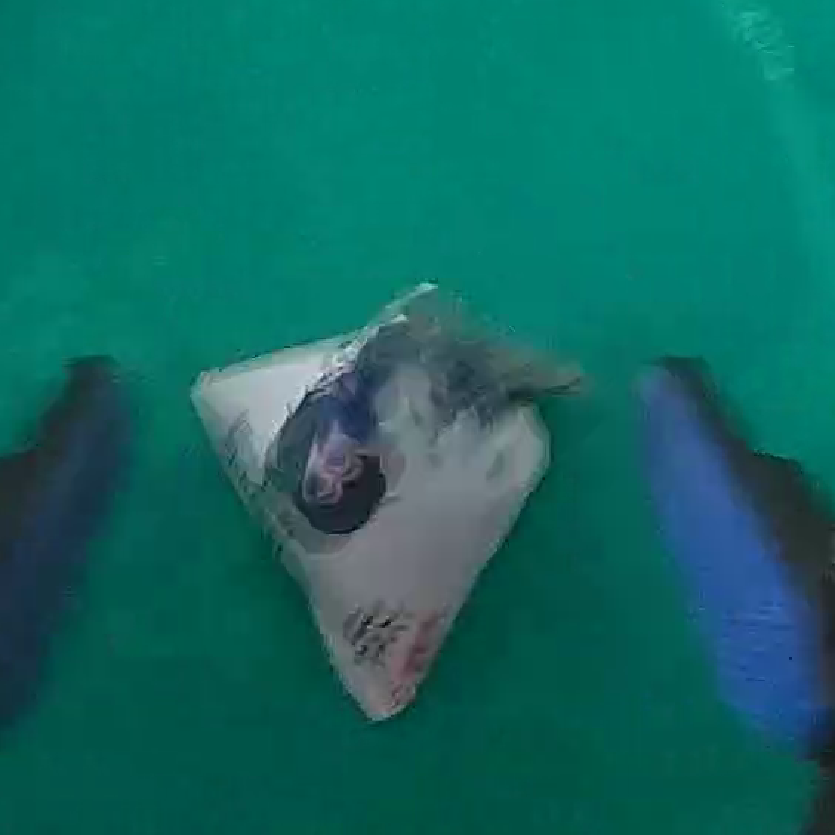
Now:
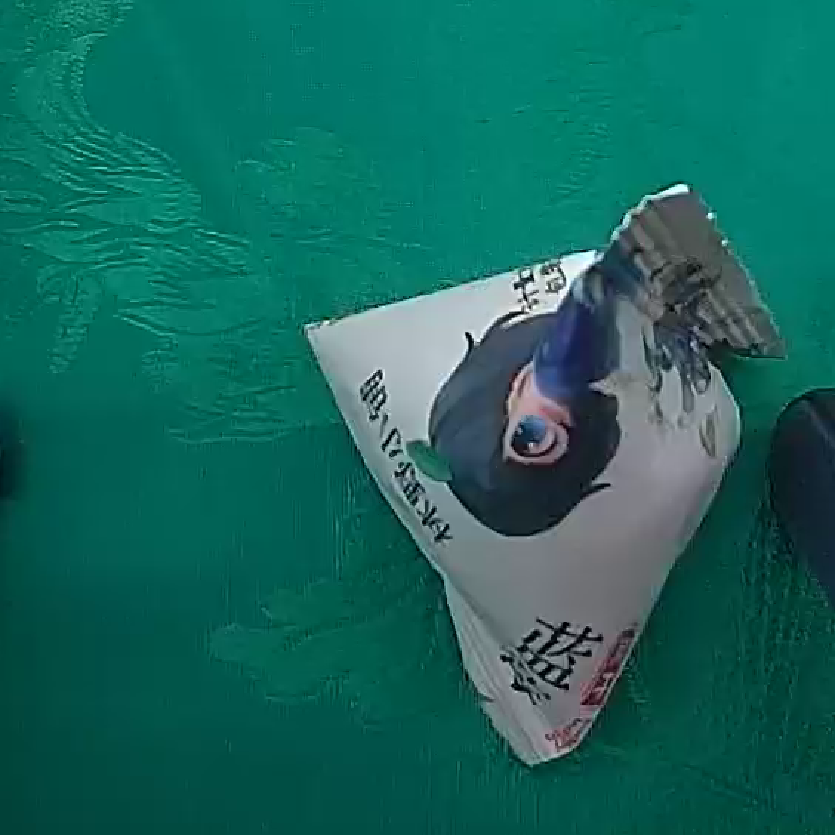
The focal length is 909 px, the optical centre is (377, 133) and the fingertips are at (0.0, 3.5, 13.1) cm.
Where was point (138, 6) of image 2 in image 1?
[36, 104]
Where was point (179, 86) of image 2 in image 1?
[72, 176]
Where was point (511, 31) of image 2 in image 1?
[353, 114]
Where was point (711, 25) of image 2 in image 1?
[528, 99]
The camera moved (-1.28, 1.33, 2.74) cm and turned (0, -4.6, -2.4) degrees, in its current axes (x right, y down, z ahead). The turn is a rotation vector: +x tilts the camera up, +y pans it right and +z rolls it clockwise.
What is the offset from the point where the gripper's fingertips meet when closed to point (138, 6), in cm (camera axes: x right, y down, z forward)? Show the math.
In image 1: (36, 104)
Lens distortion: significant, but it mostly cancels in the depth
With the camera's turn undone = (36, 104) rotated by (0, 4.6, 2.4) degrees = (118, 92)
Shift in y = 92 − 6 = 86 px
Pixels from centre = 92 − 133 = -41 px
Depth = (focal length × move down − pixels from centre × move ahead) / shift = (909 × 1.33 − (-41) × 2.74) / 86 = (1208.97 − (-112.34)) / 86 = 1321.31 / 86 = 15.4 cm
Right of the camera = (x − centre x) × depth / focal length = (138 − 377) × 15.4 / 909 = -4.0 cm
Down from the camera = (y − centre y) × depth / focal length = (6 − 133) × 15.4 / 909 = -2.2 cm
Offset = (right, down, depth) − fingertips = (-4.0, -2.2, 15.4) − (0.0, 3.5, 13.1) = (-4.0, -5.7, 2.3) cm
Would the fingertips close on that exact spot? no
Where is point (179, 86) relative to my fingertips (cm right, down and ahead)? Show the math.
In image 1: (72, 176)
Lens distortion: small
With the camera's turn undone = (72, 176) rotated by (0, 4.6, 2.4) degrees = (150, 164)
Shift in y = 164 − 86 = 78 px
Pixels from centre = 164 − 133 = 31 px
Depth = (focal length × move down − pixels from centre × move ahead) / shift = (909 × 1.33 − 31 × 2.74) / 78 = (1208.97 − 84.94) / 78 = 1124.03 / 78 = 14.4 cm
Right of the camera = (x − centre x) × depth / focal length = (179 − 377) × 14.4 / 909 = -3.1 cm
Down from the camera = (y − centre y) × depth / focal length = (86 − 133) × 14.4 / 909 = -0.7 cm
Offset = (right, down, depth) − fingertips = (-3.1, -0.7, 14.4) − (0.0, 3.5, 13.1) = (-3.1, -4.2, 1.3) cm
Would the fingertips close on that exact spot? no
